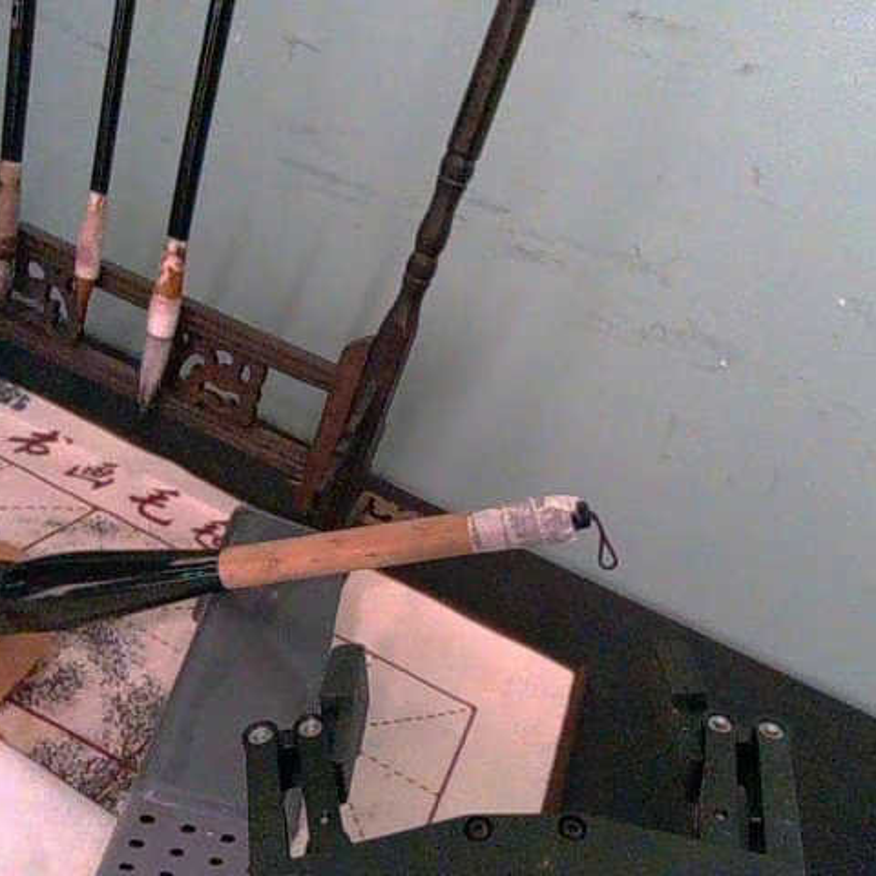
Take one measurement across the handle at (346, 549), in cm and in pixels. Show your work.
True size ~ 11.3 cm
Endpoints: (220, 567), (579, 516)
Apparent size = sqrt((579 - 220)**2 + (567 - 516)**2) = 363 px
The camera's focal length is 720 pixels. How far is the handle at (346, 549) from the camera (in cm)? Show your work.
Distance = focal length * true size / apparent size = 720 * 11.3 / 363 = 22.4 cm
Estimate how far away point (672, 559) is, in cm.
43.3
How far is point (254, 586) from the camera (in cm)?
24.5
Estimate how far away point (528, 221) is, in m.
0.39
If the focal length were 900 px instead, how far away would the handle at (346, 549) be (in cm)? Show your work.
Distance = focal length * true size / apparent size = 900 * 11.3 / 363 = 28.0 cm
